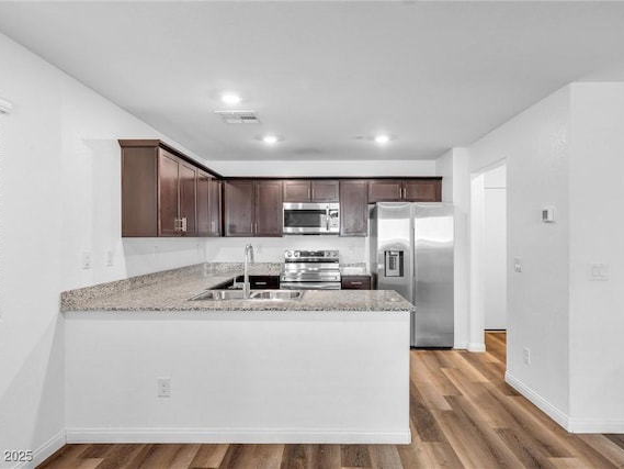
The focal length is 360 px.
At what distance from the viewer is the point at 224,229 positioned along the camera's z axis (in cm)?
509

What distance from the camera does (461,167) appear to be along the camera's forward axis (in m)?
4.48

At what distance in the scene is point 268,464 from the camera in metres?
2.20

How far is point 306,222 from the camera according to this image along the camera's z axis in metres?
4.95

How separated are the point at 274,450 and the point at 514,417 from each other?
1.84 m

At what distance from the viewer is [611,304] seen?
252 centimetres

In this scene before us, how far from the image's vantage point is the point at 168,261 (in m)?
4.01

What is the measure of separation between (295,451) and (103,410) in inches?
51.4

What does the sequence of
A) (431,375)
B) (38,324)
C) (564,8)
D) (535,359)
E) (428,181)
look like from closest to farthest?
(564,8), (38,324), (535,359), (431,375), (428,181)

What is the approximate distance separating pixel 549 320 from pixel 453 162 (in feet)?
7.58

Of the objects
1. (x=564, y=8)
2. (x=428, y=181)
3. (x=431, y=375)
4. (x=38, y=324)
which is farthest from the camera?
(x=428, y=181)

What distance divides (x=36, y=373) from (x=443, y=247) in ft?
13.2

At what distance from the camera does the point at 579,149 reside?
8.35 ft

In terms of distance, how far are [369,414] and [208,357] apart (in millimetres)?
1130

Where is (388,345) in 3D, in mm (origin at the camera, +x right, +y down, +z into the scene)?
(512, 735, 2407)

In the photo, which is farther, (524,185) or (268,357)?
(524,185)

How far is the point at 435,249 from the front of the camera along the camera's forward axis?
14.6ft

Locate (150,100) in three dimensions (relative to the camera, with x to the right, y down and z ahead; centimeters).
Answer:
(-127, -106, 292)

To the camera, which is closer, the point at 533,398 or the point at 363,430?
the point at 363,430

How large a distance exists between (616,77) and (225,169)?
443 centimetres

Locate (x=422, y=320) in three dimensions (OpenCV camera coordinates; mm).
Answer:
(1367, 1052, 4450)

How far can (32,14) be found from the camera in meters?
1.81

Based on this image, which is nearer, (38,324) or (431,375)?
(38,324)
